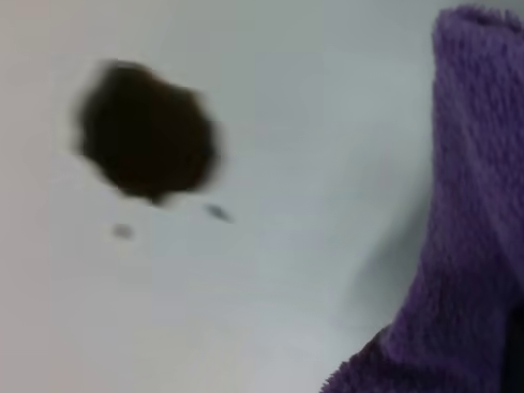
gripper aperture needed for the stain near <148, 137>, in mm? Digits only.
45
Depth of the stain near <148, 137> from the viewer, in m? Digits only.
0.200
